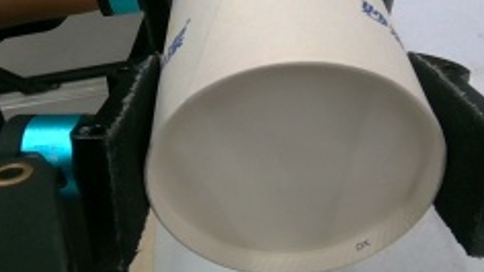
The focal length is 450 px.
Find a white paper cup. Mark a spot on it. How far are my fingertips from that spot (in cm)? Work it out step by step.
Where the fingertips would meet: at (282, 145), depth ≈ 11.2 cm
White paper cup: at (294, 166), depth ≈ 7.8 cm
Forward = object depth − fingertip depth = 7.8 − 11.2 = -3.4 cm
Right of the fingertips ≈ -0.1 cm
Down from the fingertips ≈ 0.1 cm
Total distance = √(forward² + right² + down²) = √((-3.4)² + (-0.1)² + 0.1²) = 3.4 cm
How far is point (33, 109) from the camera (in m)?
1.38
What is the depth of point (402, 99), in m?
0.07
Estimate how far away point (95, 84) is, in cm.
142.2
